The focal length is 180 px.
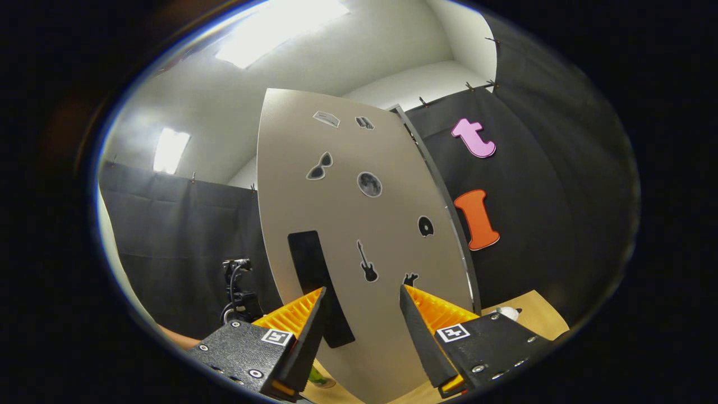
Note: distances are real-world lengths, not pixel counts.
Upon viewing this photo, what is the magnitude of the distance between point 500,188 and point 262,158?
2.292 ft

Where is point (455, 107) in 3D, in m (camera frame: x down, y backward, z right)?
(-0.500, -0.602, 0.425)

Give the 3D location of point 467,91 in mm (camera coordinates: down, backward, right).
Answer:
(-625, -568, 515)

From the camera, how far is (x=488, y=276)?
0.486 metres

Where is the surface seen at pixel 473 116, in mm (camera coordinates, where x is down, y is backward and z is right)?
(-431, -559, 484)

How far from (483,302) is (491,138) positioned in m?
0.731

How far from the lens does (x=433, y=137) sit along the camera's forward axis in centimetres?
64.5

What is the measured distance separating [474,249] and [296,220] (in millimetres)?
621

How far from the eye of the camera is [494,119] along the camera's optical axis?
51.0 cm

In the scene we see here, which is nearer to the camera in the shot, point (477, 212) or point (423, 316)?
point (423, 316)

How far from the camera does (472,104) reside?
0.559 meters

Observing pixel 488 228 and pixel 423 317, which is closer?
pixel 423 317

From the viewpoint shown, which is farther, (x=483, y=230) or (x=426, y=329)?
(x=483, y=230)

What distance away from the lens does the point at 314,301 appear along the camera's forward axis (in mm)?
111

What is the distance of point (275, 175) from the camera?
15.6cm

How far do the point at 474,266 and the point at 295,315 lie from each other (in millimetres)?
652

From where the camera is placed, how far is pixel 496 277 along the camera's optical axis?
470 millimetres

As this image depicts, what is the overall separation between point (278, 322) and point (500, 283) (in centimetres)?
72.7

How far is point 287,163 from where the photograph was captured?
0.169m

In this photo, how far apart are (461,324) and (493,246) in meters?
0.619

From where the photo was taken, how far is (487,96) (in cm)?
51.9
